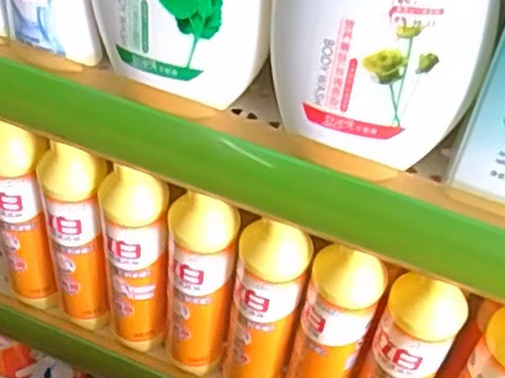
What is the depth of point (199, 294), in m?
0.592
